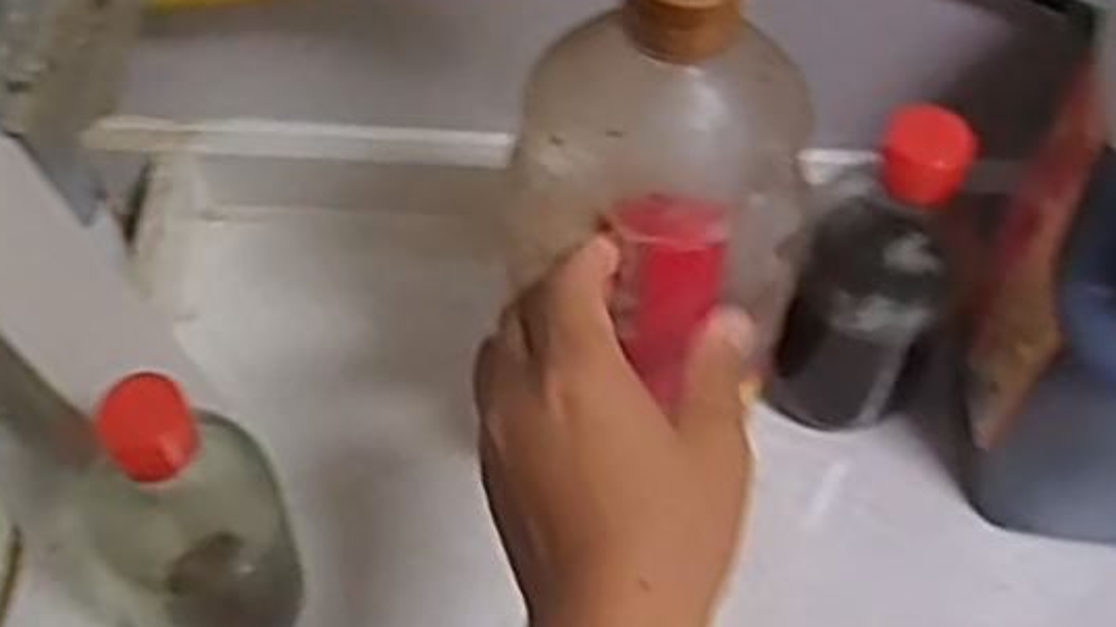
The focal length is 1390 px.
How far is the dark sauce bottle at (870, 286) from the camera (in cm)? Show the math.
Opposite edges: (926, 101), (827, 432)
Actual span ≈ 14.3 cm
Apparent span = √((926 - 827)² + (432 - 101)²) = 345 px
Distance = focal length × actual span / apparent span = 1390 × 14.3 / 345 = 57.6 cm
